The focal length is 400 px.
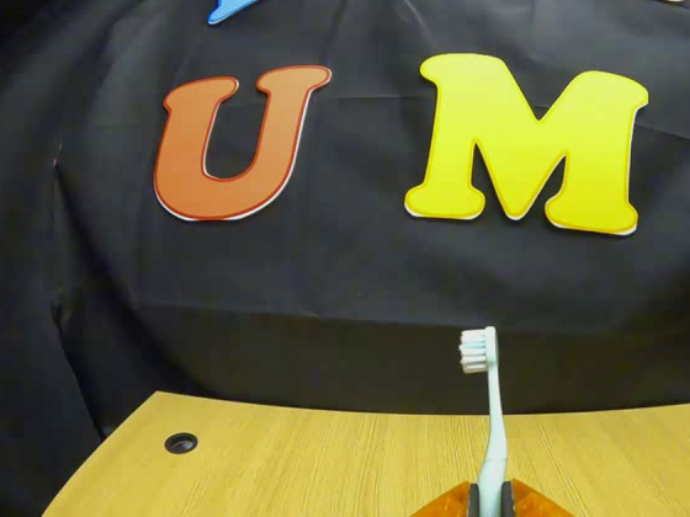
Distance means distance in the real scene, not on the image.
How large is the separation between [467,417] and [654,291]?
390 millimetres

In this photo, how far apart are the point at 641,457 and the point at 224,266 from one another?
28.09 inches

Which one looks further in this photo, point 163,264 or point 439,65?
point 163,264

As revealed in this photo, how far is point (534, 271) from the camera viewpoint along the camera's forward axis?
20.25 inches

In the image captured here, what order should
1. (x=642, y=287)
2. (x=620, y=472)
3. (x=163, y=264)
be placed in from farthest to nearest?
(x=163, y=264) → (x=642, y=287) → (x=620, y=472)

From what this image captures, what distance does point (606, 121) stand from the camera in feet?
1.57

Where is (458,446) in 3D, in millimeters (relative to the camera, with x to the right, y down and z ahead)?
(146, 298, 476)

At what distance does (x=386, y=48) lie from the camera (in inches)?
21.50

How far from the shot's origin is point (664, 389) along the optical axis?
485mm

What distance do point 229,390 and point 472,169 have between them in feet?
1.82

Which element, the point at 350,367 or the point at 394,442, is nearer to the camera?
the point at 394,442

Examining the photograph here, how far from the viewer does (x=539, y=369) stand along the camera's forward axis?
52.7 cm

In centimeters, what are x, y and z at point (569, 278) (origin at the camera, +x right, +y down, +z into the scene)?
(32.3, 2.6, 50.4)

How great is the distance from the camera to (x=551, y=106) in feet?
1.63

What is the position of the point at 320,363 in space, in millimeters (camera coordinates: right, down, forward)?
(-42, 179, 591)

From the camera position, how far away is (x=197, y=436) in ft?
1.73

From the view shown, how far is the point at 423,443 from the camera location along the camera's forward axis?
0.49 m

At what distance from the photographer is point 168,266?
614mm

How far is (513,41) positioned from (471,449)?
28.03 inches

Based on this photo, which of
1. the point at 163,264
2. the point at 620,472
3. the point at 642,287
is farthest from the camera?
the point at 163,264

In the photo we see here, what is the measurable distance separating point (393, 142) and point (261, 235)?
24.0cm

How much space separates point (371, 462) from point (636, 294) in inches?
19.45

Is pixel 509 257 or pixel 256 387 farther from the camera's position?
pixel 256 387
